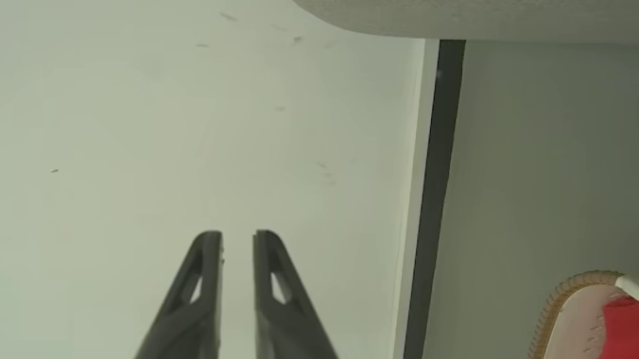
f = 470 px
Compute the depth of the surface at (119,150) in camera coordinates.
59.5cm.

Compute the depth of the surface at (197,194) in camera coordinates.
64.7cm.

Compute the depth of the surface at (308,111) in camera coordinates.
65.5cm.

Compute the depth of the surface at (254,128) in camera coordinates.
64.1cm.

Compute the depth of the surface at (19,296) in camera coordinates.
61.4cm.

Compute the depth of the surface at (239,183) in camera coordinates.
66.0cm.

